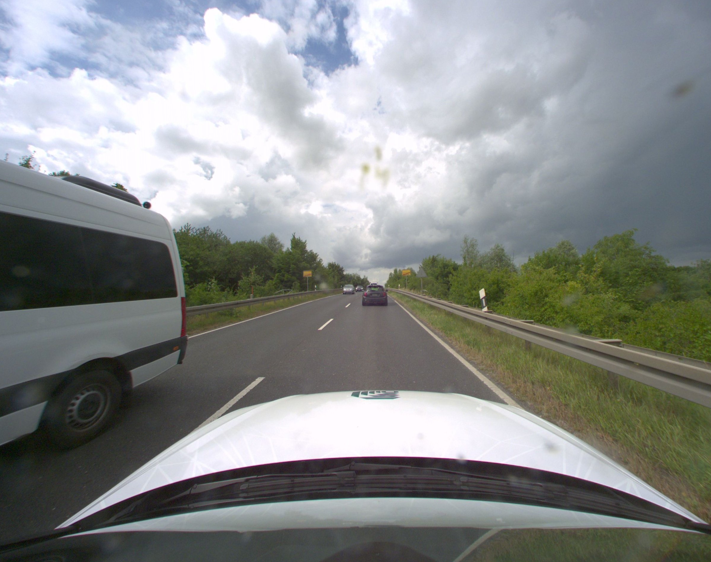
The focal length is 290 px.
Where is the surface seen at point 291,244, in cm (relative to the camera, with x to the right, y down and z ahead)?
(-975, -559, 4524)

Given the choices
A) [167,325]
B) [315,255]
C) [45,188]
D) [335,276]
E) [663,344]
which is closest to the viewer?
[45,188]

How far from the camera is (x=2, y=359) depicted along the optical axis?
7.62ft

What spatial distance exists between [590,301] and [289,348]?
340 inches

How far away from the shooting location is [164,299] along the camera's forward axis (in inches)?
160

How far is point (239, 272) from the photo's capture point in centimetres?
4110

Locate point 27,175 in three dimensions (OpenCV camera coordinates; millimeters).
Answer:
(-2838, -904, 2677)

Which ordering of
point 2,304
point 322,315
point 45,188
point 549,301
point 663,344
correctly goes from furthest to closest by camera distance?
1. point 322,315
2. point 549,301
3. point 663,344
4. point 45,188
5. point 2,304

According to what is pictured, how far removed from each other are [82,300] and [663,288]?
3288 cm

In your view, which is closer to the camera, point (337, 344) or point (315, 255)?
point (337, 344)

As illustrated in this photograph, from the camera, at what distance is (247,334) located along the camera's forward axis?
359 inches

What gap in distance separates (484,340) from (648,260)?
25.2m

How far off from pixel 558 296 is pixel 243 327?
10.0 meters

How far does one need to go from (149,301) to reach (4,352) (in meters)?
1.48

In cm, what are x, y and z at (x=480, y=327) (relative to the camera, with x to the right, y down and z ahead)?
(345, 127, 777)

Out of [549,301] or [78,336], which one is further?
[549,301]

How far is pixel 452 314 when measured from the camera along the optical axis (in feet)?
35.7

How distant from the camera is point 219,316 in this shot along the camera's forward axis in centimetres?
544

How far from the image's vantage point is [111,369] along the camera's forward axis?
128 inches

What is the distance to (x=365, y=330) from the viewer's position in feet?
30.7

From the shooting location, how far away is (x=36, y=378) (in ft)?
8.34

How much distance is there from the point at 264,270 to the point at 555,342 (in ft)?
130

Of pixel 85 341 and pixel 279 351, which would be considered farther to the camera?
pixel 279 351
